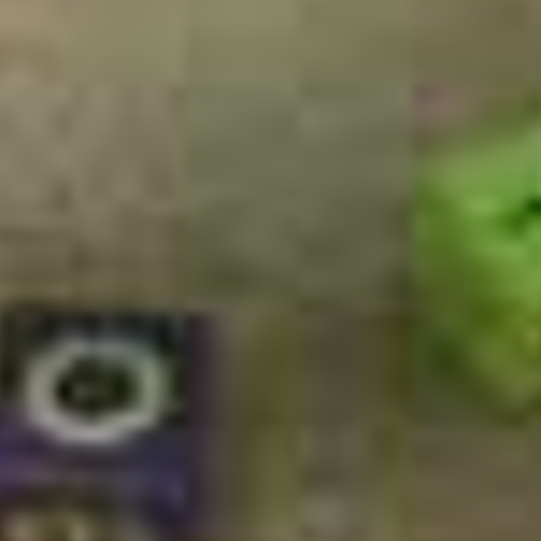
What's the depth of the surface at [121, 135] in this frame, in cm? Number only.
31

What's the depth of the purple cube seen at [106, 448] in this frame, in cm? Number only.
23

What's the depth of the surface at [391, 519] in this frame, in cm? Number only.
26

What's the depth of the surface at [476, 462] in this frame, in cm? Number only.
27

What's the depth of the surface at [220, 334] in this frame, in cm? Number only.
28

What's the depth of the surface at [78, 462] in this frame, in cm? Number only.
23

